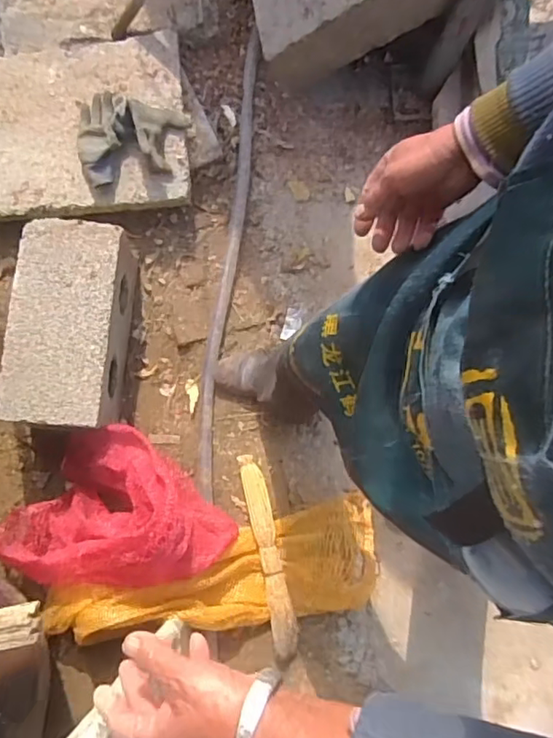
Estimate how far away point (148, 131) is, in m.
1.188
